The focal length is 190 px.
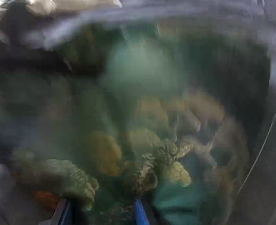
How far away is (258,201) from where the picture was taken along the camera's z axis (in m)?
0.133

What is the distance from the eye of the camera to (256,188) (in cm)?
14.2

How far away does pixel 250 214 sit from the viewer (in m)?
0.126

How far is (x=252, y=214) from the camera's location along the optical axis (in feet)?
0.414

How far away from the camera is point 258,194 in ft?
0.453
